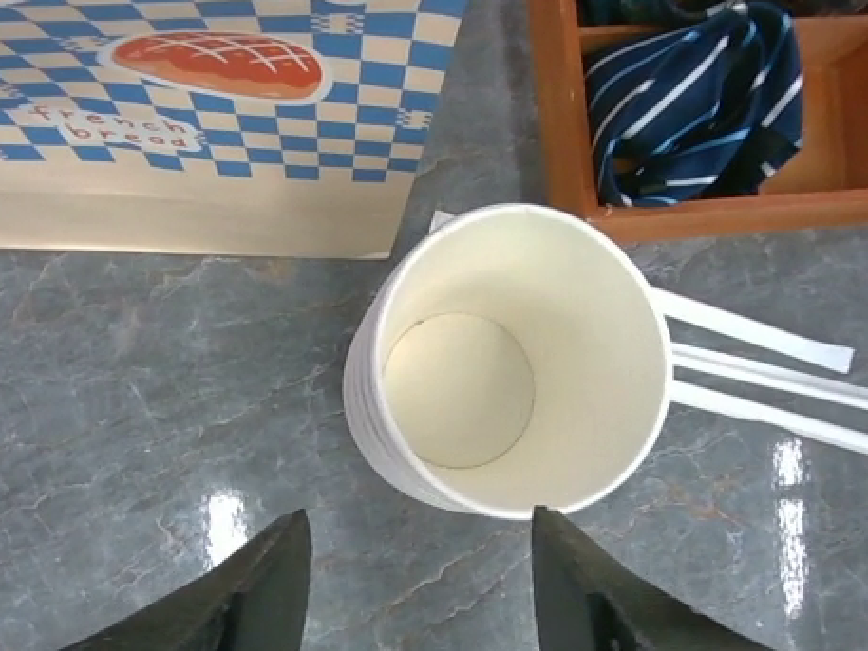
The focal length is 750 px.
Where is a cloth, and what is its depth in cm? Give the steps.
Location: (696, 107)
Endpoints: (592, 119), (801, 91)
Size in pixels = √((801 − 592)² + (119 − 91)²) = 211 px
Real size ≈ 9.3 cm
Distance = focal length × real size / size in pixels = 750 × 9.3 / 211 = 33.1 cm
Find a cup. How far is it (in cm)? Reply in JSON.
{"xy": [511, 367], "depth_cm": 29.9}
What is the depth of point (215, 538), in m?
0.363
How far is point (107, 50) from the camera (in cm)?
17.7
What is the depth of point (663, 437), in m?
0.394
